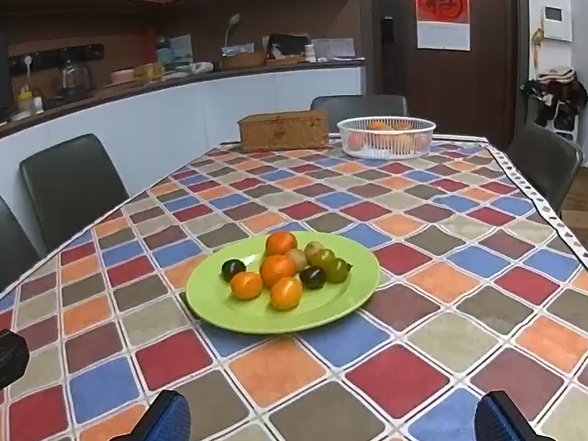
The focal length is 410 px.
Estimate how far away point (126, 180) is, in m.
1.447
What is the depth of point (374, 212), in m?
0.653
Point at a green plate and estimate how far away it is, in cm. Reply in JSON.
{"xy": [211, 299], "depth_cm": 43.0}
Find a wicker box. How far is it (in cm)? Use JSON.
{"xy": [299, 129], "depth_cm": 108.3}
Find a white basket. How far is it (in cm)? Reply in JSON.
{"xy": [405, 135], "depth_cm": 92.3}
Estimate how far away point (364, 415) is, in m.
0.300
